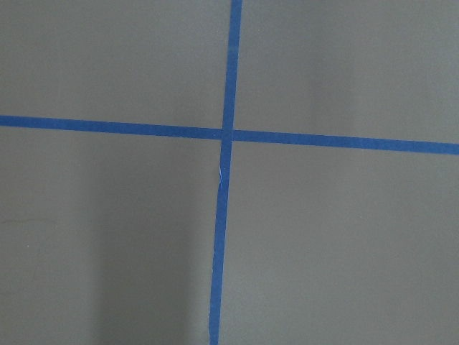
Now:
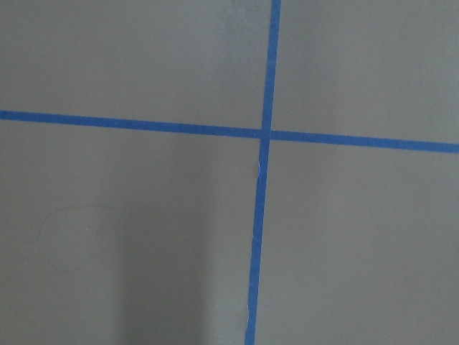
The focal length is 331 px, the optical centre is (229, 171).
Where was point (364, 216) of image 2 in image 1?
[340, 227]
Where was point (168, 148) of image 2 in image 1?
[116, 152]
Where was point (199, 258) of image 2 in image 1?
[154, 276]
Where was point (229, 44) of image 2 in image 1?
[184, 30]
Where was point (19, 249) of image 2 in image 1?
out of view
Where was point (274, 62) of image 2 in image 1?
[236, 50]
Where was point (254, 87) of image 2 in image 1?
[214, 80]
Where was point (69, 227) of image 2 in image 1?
[5, 243]
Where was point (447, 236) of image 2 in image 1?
[434, 248]
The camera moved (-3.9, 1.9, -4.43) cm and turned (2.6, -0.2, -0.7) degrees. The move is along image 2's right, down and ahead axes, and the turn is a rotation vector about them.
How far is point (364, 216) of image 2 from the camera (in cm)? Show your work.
Same point in image 1: (340, 227)
Lens distortion: small
Without the rotation = (340, 227) rotated by (-2.6, 0.2, 0.7) degrees = (341, 244)
Parallax in y = 244 - 216 = 28 px
Pixels from centre = 244 - 171 = 73 px
Depth = (focal length × move down - pixels from centre × move ahead) / parallax = (331 × 1.9 - 73 × (-4.43)) / 28 = (628.9 - (-323.39)) / 28 = 952.29 / 28 = 34.0 cm
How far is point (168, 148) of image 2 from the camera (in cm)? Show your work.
Same point in image 1: (116, 152)
Lens distortion: small
Without the rotation = (116, 152) rotated by (-2.6, 0.2, 0.7) degrees = (118, 166)
Parallax in x = 118 - 168 = -50 px
Pixels from centre = 118 - 229 = -111 px
Depth = (focal length × move right - pixels from centre × move ahead) / parallax = (331 × (-3.9) - (-111) × (-4.43)) / (-50) = (-1290.9 - 491.73) / (-50) = -1782.63 / (-50) = 35.7 cm
